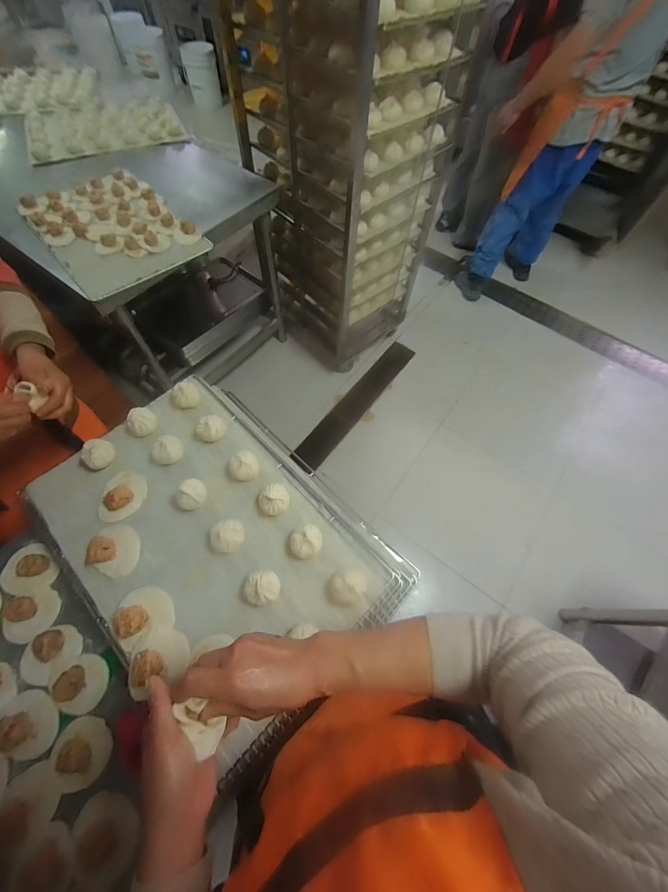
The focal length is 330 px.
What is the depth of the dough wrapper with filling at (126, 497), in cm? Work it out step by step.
Edges: (123, 471), (123, 519)
Real size ≈ 8.9 cm
Apparent size = 519 - 471 = 48 px
Depth = focal length × real size / apparent size = 330 × 8.9 / 48 = 61.2 cm
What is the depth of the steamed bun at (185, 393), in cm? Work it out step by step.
Edges: (170, 395), (201, 395)
Real size ≈ 6.6 cm
Apparent size = 201 - 170 = 31 px
Depth = focal length × real size / apparent size = 330 × 6.6 / 31 = 70.3 cm
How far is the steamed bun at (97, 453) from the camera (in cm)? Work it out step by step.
Edges: (79, 454), (115, 454)
Real size ≈ 7.0 cm
Apparent size = 115 - 79 = 36 px
Depth = focal length × real size / apparent size = 330 × 7.0 / 36 = 64.2 cm
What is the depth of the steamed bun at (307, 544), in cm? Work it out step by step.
Edges: (305, 523), (305, 560)
Real size ≈ 6.3 cm
Apparent size = 560 - 523 = 37 px
Depth = focal length × real size / apparent size = 330 × 6.3 / 37 = 56.2 cm
